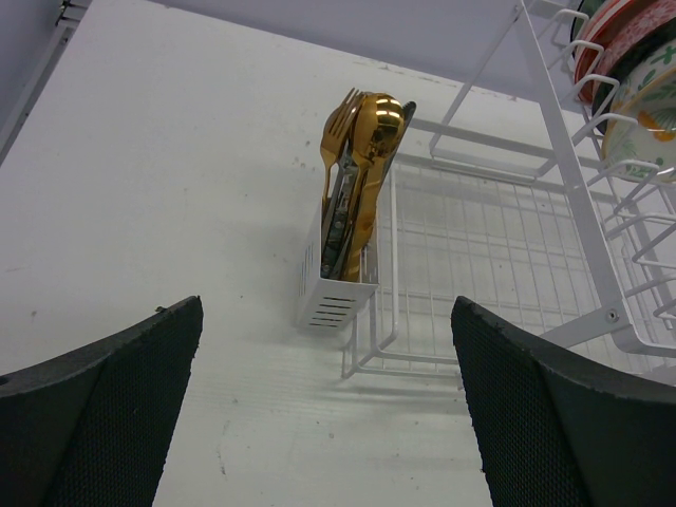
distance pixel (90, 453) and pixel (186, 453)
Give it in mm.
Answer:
About 291 millimeters
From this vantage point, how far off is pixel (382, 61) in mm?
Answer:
About 655 millimeters
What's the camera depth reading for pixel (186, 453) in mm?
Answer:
About 341 millimeters
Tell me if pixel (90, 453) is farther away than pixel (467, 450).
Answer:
No
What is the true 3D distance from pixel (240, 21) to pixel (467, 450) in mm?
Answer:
About 644 millimeters
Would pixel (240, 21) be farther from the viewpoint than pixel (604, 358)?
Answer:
Yes
